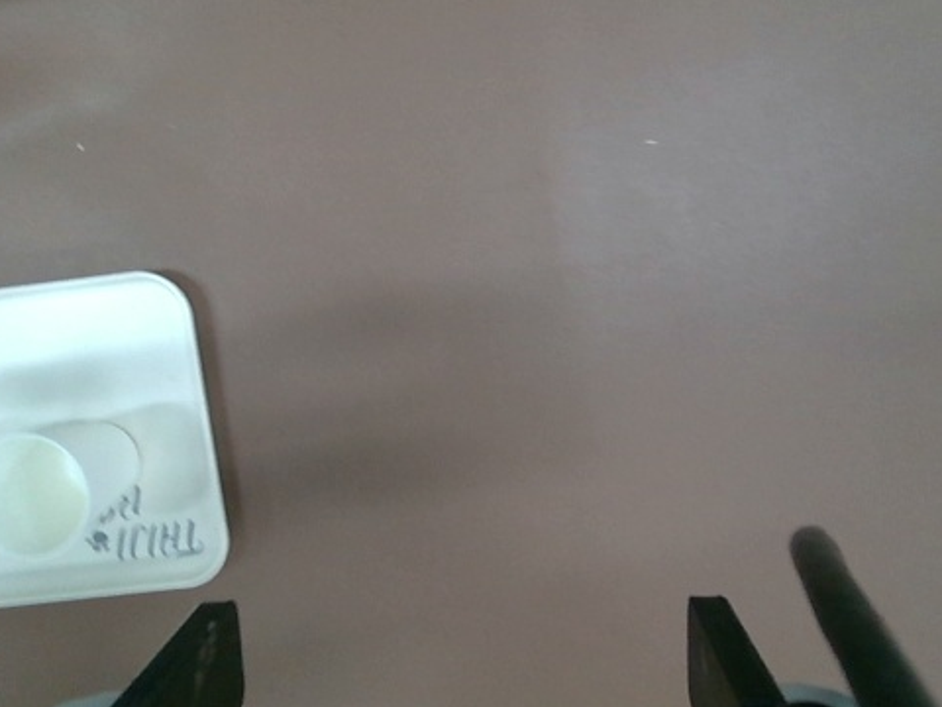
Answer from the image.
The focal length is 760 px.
- left/right shift for the cup: left by 27.9 cm
- the cup along-axis distance ahead of gripper: 28.8 cm
